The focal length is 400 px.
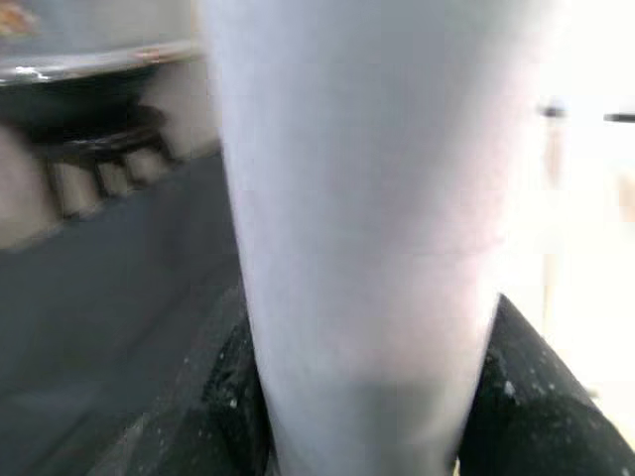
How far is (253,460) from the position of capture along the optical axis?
64mm

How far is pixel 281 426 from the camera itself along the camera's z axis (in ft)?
0.205

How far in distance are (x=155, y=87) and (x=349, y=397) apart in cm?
101.6

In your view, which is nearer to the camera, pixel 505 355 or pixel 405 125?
pixel 405 125

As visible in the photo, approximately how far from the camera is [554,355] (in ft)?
0.207

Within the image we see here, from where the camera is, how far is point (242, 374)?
62mm

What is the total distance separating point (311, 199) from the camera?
4.7 cm

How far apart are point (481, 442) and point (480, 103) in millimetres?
52

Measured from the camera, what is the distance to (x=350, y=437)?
5.7cm

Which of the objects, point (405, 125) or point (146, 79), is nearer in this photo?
point (405, 125)

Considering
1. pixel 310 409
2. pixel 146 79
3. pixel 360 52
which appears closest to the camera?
pixel 360 52

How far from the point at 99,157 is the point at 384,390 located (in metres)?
0.933

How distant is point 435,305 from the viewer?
0.050 metres

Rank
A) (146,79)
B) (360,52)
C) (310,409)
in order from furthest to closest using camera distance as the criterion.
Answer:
(146,79) > (310,409) > (360,52)

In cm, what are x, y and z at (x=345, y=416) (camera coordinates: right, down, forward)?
(0.4, 2.5, 5.6)

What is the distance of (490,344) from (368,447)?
2.4cm

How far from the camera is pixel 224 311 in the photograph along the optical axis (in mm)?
72

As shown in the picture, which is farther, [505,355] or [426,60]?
[505,355]

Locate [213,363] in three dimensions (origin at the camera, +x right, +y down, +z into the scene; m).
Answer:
(-0.017, 0.021, 0.064)

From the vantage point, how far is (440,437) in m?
0.059

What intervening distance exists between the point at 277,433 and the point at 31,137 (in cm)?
95.7

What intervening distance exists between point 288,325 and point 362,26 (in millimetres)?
36

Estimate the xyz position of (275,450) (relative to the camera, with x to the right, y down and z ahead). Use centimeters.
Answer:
(-0.7, 3.7, 6.8)
